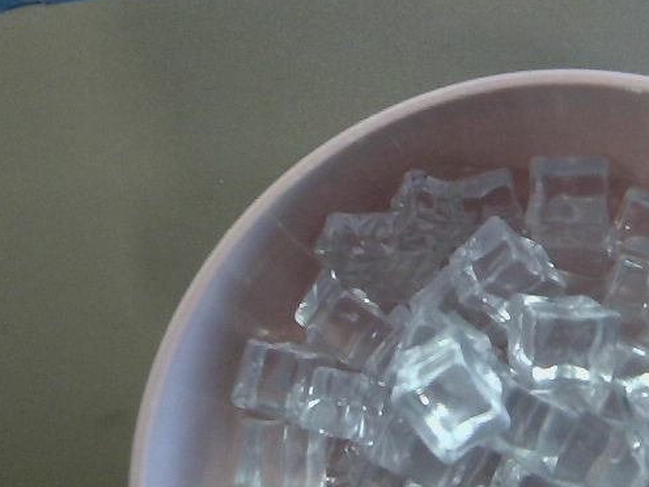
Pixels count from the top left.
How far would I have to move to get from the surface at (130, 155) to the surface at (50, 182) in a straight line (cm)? Approximately 3.4cm.
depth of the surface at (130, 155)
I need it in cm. It's about 24.6cm away.
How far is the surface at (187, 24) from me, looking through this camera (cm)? It's about 24.2cm away.
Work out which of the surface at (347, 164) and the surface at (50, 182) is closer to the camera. I'd say the surface at (347, 164).
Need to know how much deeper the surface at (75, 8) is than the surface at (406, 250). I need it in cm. 5.7cm, approximately.
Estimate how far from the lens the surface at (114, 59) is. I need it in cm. Close to 24.5cm.
